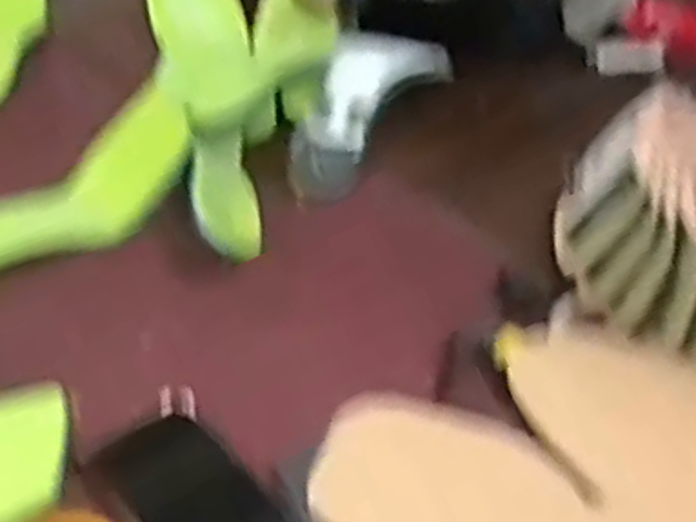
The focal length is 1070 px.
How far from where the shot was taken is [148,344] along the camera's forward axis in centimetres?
65.8

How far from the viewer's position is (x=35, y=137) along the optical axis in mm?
858

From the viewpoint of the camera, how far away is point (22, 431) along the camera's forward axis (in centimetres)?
57.5

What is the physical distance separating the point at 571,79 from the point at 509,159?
160 mm

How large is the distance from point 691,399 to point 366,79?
0.373 m

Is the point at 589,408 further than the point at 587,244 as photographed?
No

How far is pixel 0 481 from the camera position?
55.5 centimetres

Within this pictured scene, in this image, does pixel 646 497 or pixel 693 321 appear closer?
pixel 646 497

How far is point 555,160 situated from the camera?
0.845m

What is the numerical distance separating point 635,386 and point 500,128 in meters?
0.312

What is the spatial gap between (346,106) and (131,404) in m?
0.337

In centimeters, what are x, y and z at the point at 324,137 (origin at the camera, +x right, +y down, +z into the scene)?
(-1.9, -9.7, 83.6)

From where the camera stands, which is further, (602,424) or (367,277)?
(367,277)

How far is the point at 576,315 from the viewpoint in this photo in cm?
69.5

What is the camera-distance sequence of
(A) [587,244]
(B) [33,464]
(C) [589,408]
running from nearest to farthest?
(B) [33,464]
(C) [589,408]
(A) [587,244]

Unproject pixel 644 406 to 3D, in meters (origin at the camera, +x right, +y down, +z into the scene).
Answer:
(0.170, 0.083, 0.618)

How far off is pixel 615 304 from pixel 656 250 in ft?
0.158

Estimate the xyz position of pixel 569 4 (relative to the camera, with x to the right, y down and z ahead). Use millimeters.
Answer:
(185, -215, 901)

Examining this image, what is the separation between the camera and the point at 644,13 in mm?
1028

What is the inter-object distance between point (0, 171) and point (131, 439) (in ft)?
1.058

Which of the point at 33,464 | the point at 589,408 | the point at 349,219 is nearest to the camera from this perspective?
the point at 33,464

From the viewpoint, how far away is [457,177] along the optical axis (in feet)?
2.719

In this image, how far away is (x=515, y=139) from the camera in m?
0.873
